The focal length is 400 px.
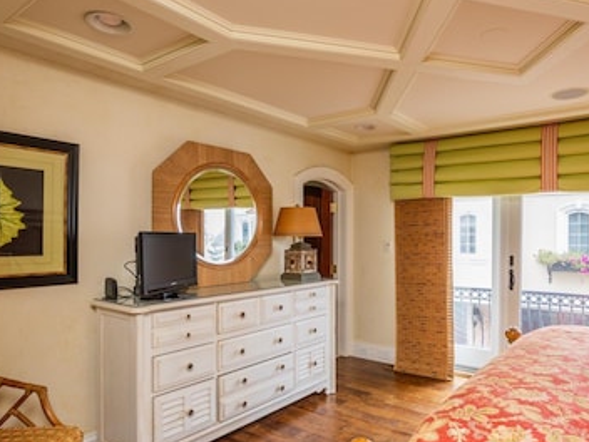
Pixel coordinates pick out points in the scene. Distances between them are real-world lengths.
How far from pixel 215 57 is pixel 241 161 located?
114cm

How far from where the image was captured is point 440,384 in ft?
11.8

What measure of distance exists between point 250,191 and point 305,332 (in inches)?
51.0

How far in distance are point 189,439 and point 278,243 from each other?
6.11 feet

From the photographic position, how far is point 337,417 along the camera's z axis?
118 inches

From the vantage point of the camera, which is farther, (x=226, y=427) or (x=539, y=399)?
(x=226, y=427)

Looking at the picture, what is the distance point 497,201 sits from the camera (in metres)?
3.69

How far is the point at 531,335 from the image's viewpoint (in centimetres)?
222

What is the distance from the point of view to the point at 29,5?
198 centimetres

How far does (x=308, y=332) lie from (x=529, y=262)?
7.18 feet

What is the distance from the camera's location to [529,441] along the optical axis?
3.44 ft

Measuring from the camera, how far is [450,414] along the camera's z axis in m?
1.26

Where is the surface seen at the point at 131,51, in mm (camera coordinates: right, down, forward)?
(-869, -933, 2453)

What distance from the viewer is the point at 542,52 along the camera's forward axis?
2.05 metres

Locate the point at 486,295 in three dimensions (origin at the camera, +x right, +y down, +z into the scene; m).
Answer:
(1.98, 0.77, 3.78)

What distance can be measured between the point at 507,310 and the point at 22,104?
401 centimetres

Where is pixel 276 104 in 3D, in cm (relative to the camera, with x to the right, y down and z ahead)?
(-9, -91, 328)

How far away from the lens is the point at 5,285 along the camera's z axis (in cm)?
237

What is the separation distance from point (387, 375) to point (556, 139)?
273 cm

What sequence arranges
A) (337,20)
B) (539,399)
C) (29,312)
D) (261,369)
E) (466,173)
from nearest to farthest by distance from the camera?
(539,399) < (337,20) < (29,312) < (261,369) < (466,173)

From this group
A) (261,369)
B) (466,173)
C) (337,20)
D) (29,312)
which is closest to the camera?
(337,20)

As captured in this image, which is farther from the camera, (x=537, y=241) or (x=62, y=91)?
(x=537, y=241)

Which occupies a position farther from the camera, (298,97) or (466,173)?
(466,173)
